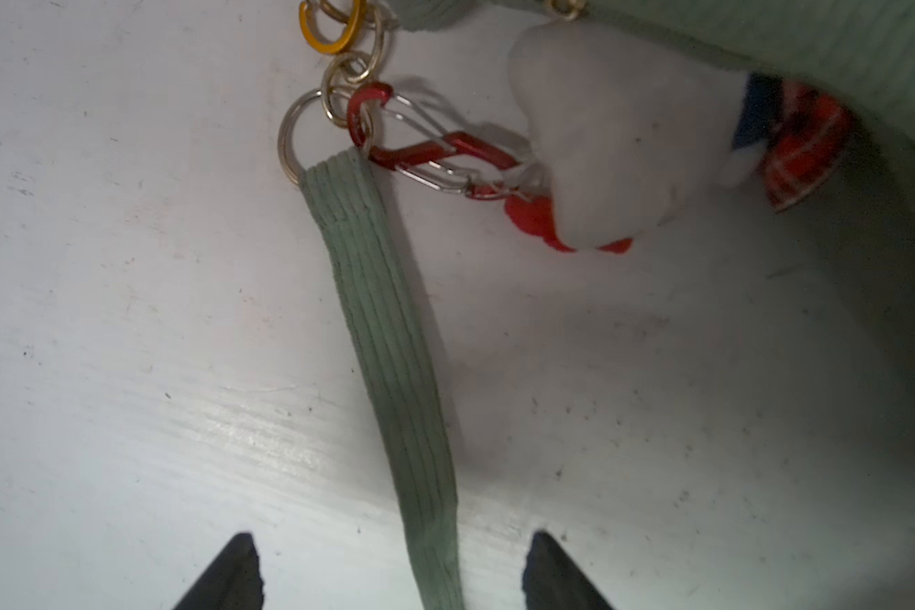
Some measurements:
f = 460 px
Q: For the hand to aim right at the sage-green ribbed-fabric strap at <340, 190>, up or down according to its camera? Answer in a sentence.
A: Move up in the image.
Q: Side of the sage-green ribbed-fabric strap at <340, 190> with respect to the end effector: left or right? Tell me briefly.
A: Confirmed: left.
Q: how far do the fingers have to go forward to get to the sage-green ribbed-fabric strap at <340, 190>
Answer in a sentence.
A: That'd be 7cm.
